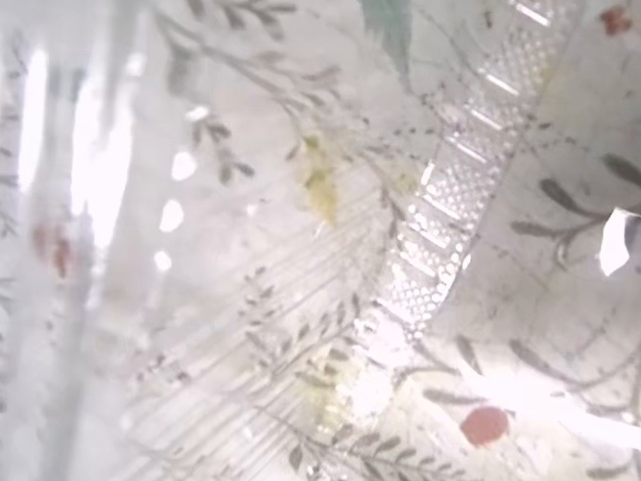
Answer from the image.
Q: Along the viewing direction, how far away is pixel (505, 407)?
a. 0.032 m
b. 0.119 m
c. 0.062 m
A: b.
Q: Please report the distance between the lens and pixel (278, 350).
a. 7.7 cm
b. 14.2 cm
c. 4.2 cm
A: b.
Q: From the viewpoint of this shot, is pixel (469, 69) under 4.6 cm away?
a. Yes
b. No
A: b.
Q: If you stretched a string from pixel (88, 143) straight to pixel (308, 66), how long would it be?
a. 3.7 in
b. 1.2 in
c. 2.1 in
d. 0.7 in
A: c.
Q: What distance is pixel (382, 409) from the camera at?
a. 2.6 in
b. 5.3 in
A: b.
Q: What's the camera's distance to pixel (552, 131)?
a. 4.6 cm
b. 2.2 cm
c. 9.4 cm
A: c.
